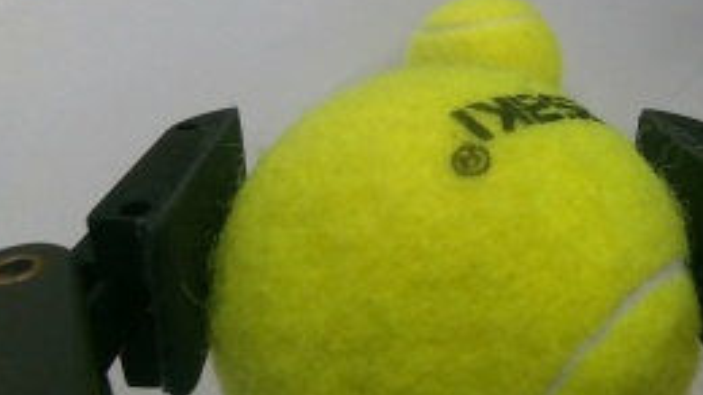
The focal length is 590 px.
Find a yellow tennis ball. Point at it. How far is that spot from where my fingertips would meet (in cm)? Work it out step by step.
Where the fingertips would meet: pixel (425, 174), depth ≈ 10.8 cm
Yellow tennis ball: pixel (490, 31), depth ≈ 22.5 cm
Forward = object depth − fingertip depth = 22.5 − 10.8 = 11.7 cm
Right of the fingertips ≈ 3.0 cm
Down from the fingertips ≈ -6.0 cm
Straight-line distance = √(forward² + right² + down²) = √(11.7² + 3.0² + (-6.0)²) = 13.5 cm
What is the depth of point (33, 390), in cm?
5.6
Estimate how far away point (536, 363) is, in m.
0.067
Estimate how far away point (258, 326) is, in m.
0.075
